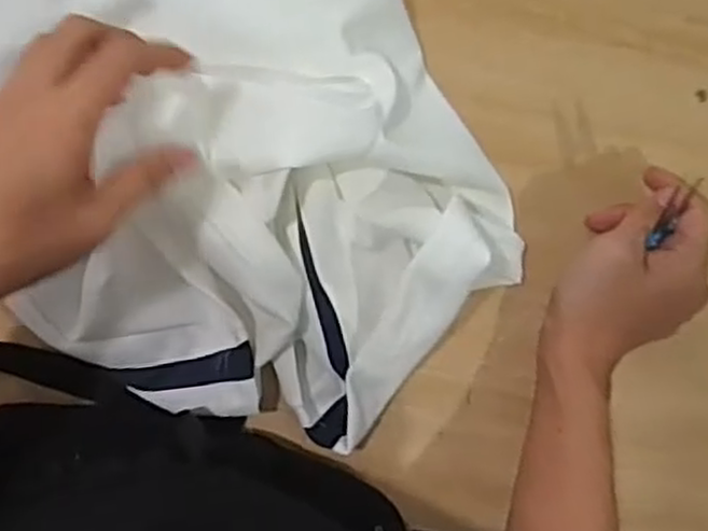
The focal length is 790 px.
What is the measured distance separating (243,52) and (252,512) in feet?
0.866

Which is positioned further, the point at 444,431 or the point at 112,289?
the point at 444,431

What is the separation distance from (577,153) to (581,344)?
0.143 m

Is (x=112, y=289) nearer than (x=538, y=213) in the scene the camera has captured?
Yes

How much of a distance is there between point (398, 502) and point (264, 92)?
293 mm

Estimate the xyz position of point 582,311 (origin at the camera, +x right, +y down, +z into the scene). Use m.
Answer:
(0.141, 0.026, 0.526)

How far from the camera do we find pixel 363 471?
1.836 ft

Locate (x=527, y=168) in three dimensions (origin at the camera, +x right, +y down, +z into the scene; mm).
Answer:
(121, -71, 575)

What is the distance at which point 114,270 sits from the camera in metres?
0.464

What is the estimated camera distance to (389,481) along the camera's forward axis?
568mm

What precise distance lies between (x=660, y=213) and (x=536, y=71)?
13.2 cm

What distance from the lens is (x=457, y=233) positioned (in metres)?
0.476

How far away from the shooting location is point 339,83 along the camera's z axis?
0.484m

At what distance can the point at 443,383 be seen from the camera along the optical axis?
577 millimetres

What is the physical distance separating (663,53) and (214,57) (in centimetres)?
33.9

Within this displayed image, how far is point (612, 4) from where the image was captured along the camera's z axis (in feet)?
1.915

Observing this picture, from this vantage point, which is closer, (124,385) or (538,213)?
(124,385)

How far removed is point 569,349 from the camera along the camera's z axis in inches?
20.82

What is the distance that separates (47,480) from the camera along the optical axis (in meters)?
0.434

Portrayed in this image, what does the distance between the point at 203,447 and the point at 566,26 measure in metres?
0.383

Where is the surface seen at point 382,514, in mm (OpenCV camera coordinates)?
(15, 155, 534)
